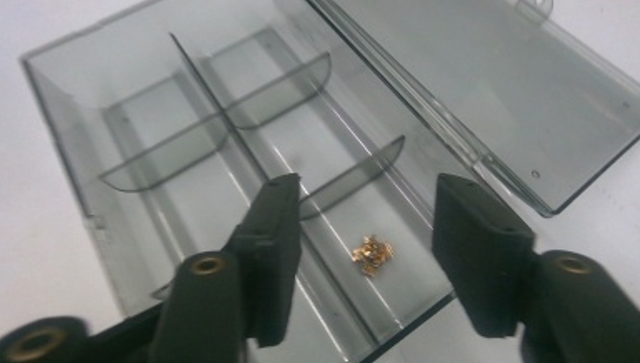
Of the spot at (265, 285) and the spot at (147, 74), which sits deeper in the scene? spot at (147, 74)
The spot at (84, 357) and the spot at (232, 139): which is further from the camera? spot at (232, 139)
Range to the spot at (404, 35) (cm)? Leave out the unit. 21.4
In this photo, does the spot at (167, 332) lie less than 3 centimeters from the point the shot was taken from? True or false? False.
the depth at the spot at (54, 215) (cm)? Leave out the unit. 18.0
